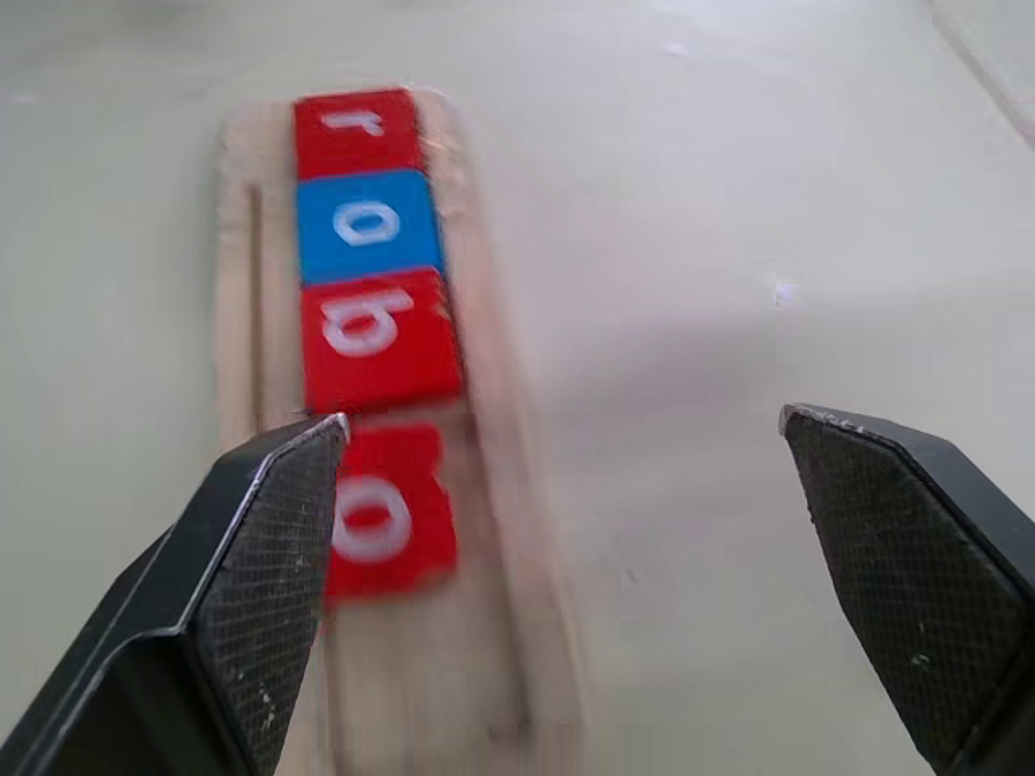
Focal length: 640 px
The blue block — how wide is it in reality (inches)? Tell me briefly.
The width of the blue block is 1.2 in.

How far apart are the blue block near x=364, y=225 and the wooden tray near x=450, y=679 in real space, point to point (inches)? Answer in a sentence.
The estimated distance from the wooden tray near x=450, y=679 to the blue block near x=364, y=225 is 3.7 in.

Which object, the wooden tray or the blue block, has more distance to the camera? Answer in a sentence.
Out of the wooden tray and the blue block, the one further from the camera is the blue block.

